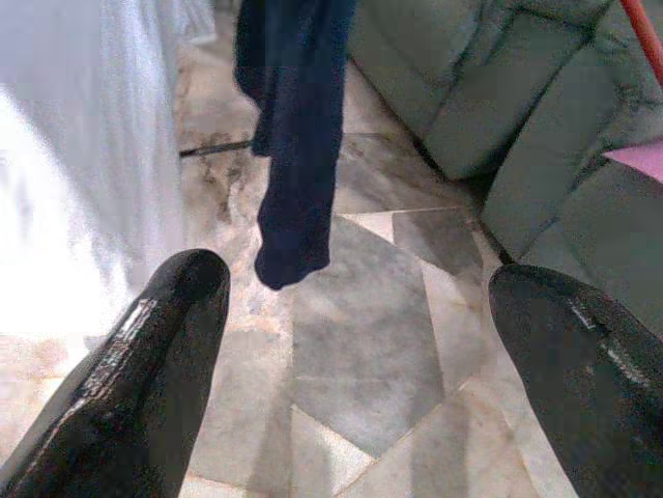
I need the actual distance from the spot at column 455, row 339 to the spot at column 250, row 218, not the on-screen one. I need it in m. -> 0.554
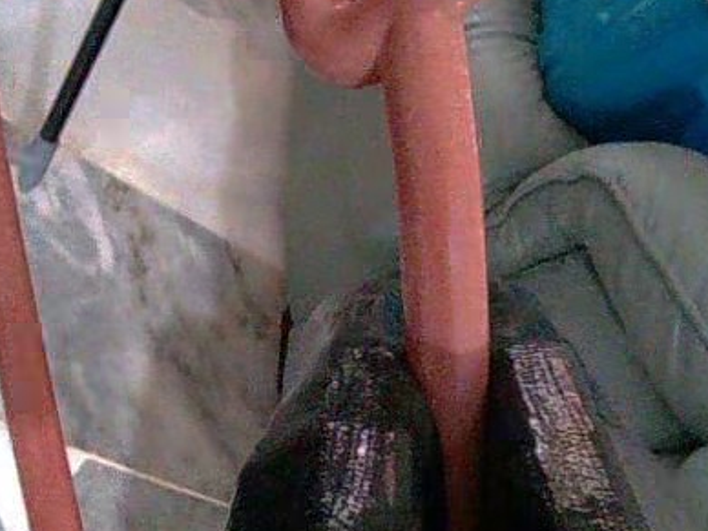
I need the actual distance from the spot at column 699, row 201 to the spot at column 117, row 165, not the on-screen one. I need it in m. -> 0.654
